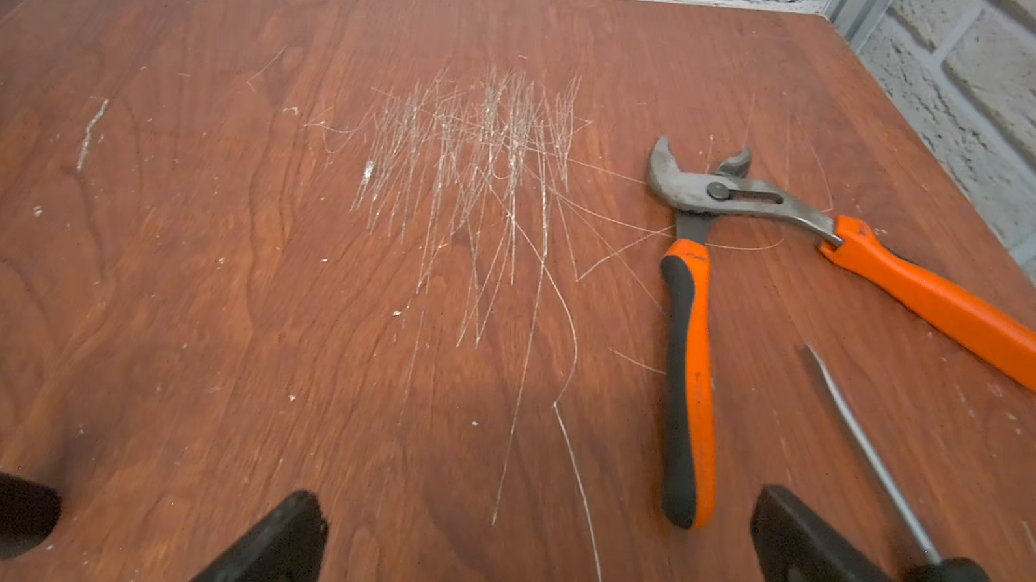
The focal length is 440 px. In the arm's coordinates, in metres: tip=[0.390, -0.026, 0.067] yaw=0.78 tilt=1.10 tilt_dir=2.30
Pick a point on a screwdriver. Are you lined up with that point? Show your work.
Screwdriver: at (871, 458)
Going straight down, the gripper lands at: (528, 546)
Gap right in the picture ~ 0.124 m
Gap up in the picture ~ 0.027 m
Picture right, in the arm's axes = (cos(yaw), sin(yaw)) = (cos(0.78), sin(0.78)) = (0.711, 0.703)
Picture up, in the arm's axes = (-sin(yaw), cos(yaw)) = (-0.703, 0.711)
Move = gap right * picture right + gap up * picture up = 0.124 * (0.711, 0.703) + 0.027 * (-0.703, 0.711) = (0.069, 0.106) m
New position = tip + move = (0.390, -0.026) + (0.069, 0.106) = (0.459, 0.080) m
Distance to move = sqrt(0.069**2 + 0.106**2) = 0.126 m
Lined up (within 0.02 m)? 0.126 >= 0.02, so no
